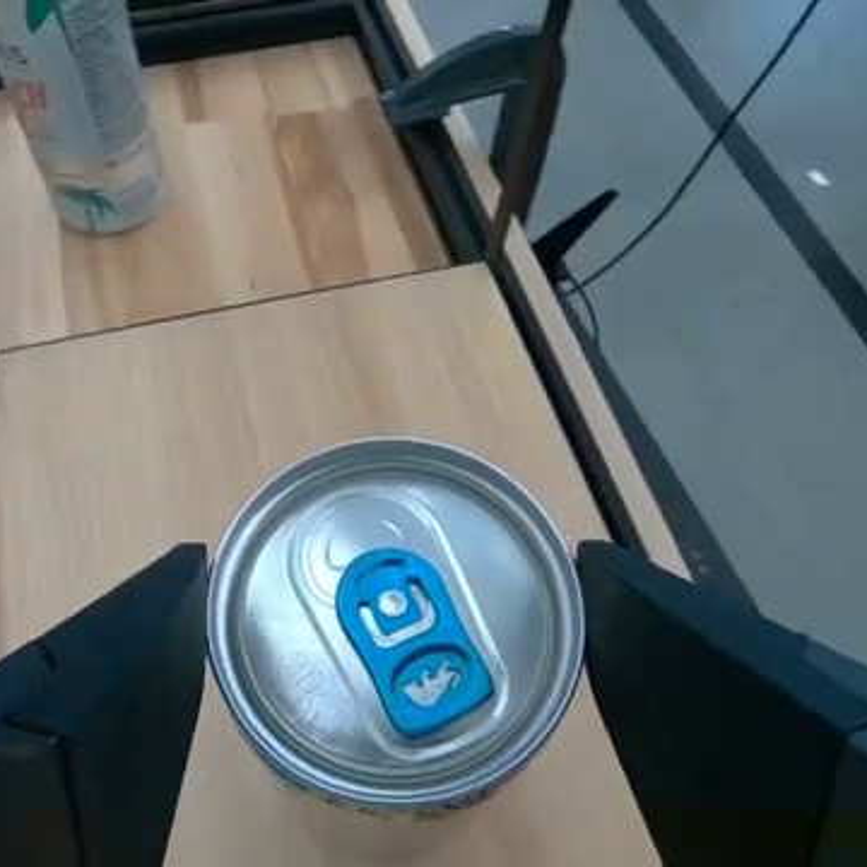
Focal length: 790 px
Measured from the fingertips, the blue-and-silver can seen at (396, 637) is 1 centimeter away.
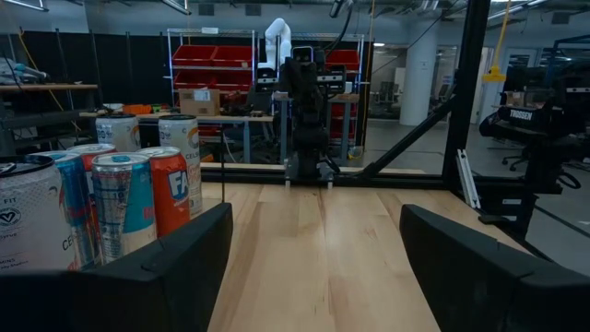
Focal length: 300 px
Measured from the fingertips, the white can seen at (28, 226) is 19 centimeters away.
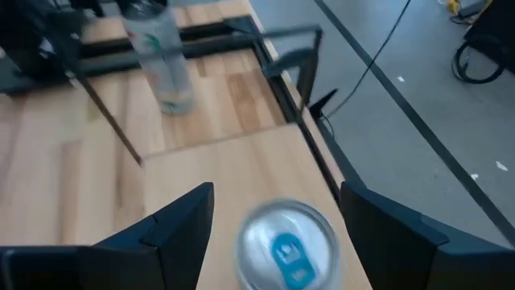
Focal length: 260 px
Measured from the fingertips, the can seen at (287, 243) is 3 centimeters away.
